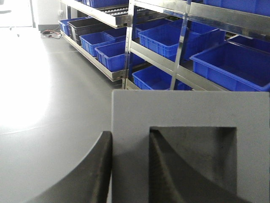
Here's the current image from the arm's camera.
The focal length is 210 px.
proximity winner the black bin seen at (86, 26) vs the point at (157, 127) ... the point at (157, 127)
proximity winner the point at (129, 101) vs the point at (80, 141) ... the point at (129, 101)
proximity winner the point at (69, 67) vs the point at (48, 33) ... the point at (69, 67)
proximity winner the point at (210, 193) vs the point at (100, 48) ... the point at (210, 193)
